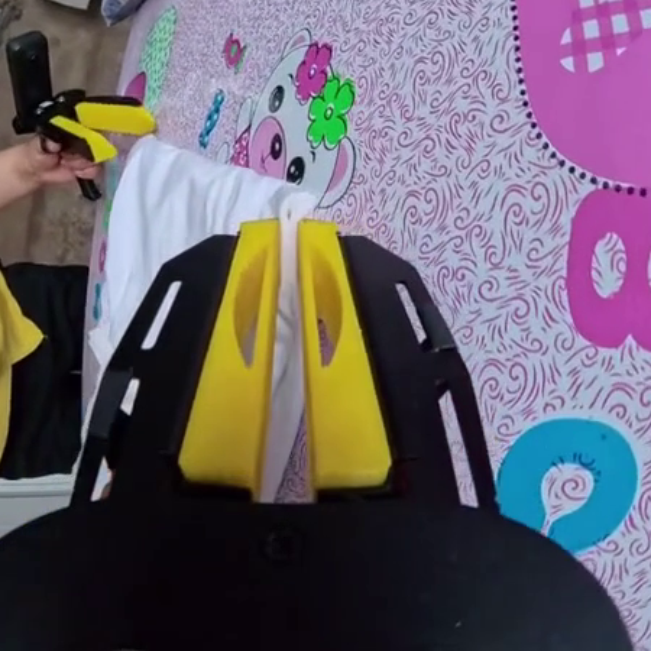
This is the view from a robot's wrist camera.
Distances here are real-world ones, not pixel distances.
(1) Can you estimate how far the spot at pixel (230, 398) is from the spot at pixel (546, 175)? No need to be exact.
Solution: 4in
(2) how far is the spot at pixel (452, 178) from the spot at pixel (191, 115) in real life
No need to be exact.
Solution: 10in
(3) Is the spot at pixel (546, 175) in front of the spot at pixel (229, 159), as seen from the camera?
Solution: yes
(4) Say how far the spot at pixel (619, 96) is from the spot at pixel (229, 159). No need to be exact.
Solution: 9in
